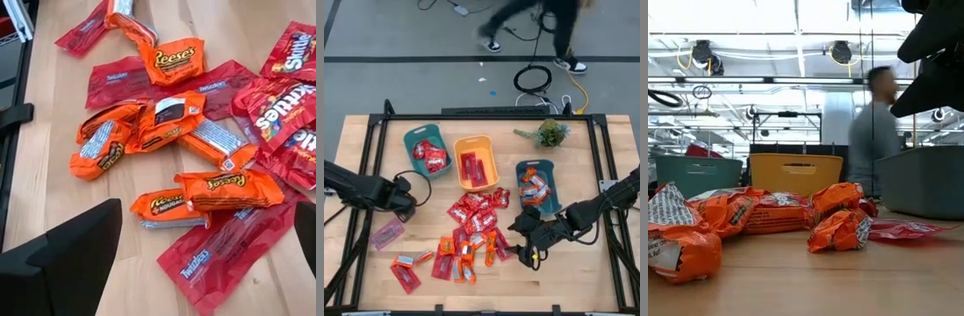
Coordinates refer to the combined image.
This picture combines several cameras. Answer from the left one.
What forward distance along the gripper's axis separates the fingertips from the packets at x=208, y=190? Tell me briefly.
The packets at x=208, y=190: 82 mm.
